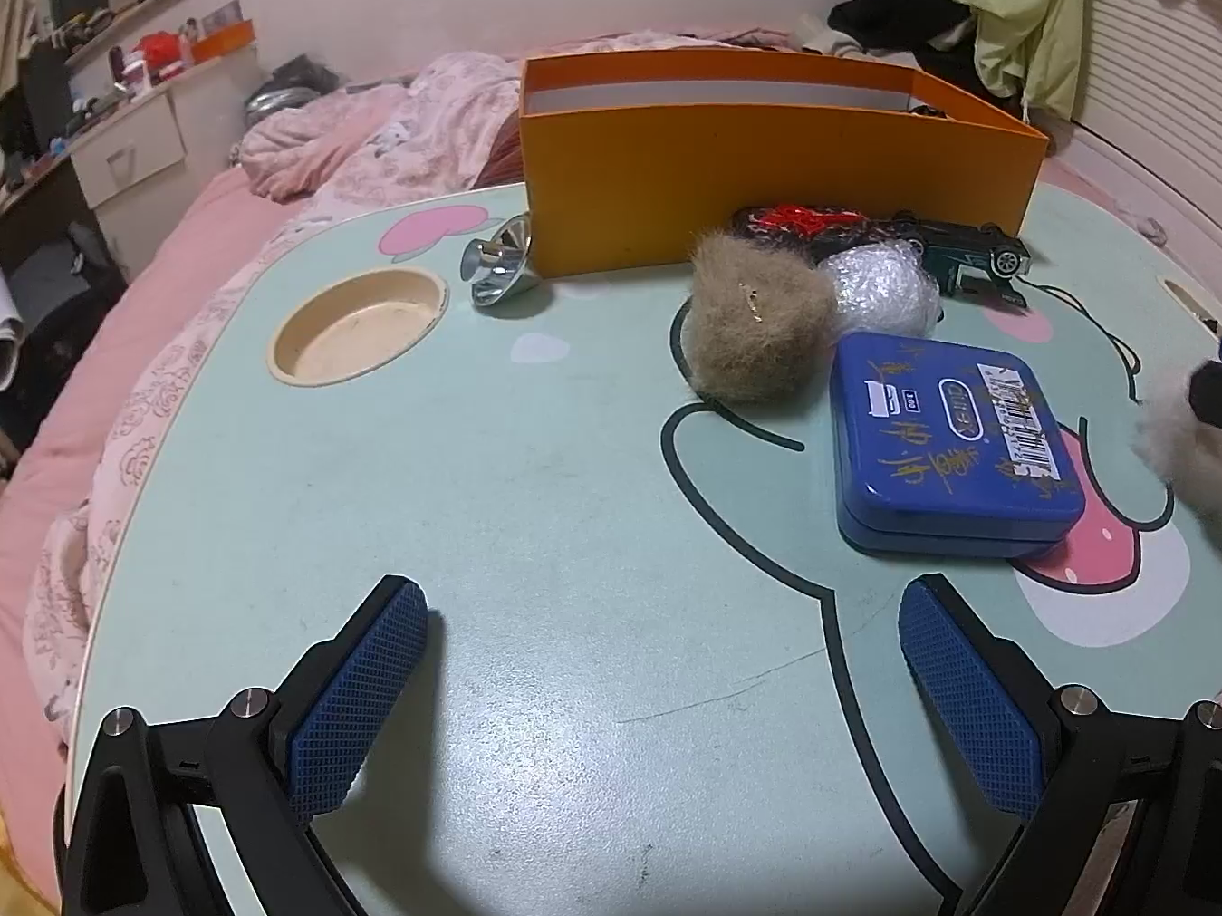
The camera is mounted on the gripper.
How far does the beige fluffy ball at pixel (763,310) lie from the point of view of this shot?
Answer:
approx. 0.141 m
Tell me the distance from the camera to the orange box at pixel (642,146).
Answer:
approx. 0.174 m
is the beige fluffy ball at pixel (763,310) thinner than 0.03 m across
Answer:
nope
